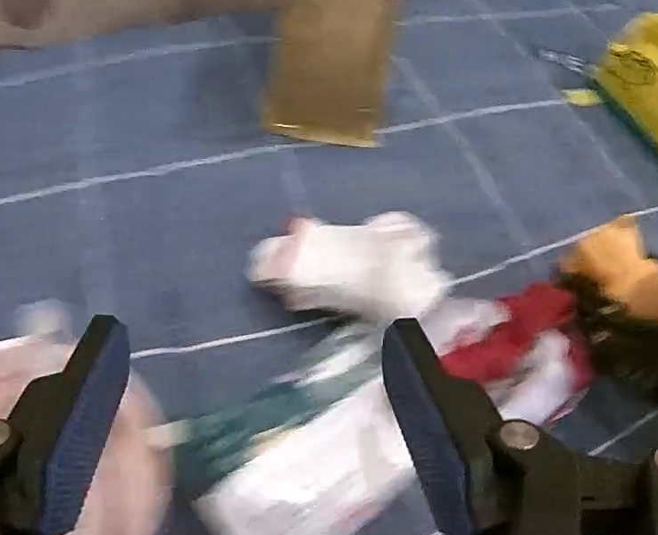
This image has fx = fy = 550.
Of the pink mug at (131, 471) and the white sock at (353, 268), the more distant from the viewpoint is the white sock.
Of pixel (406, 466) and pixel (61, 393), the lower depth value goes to pixel (61, 393).
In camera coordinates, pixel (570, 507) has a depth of 2.6 inches.
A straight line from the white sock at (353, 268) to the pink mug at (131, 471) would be 5.3 inches long.
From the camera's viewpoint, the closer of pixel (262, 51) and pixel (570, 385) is pixel (570, 385).
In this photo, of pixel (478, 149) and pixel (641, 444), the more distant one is pixel (478, 149).
